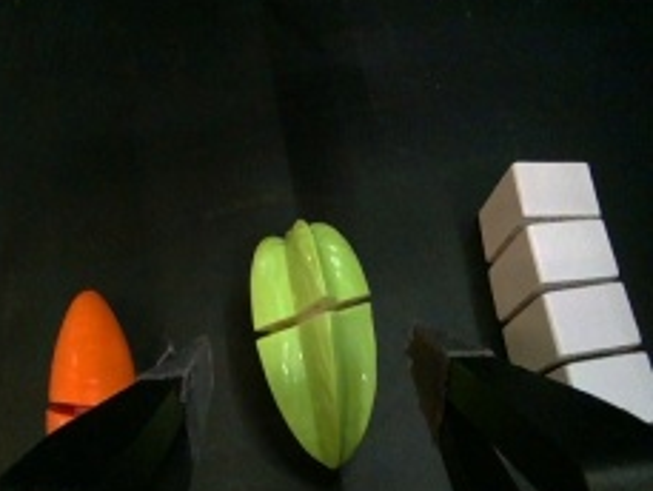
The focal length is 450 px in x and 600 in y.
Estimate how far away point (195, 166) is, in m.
0.230
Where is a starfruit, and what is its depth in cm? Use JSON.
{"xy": [320, 341], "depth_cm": 16.8}
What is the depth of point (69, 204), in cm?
22.0
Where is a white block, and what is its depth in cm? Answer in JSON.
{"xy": [560, 278], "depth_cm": 18.1}
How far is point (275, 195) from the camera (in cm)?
22.7
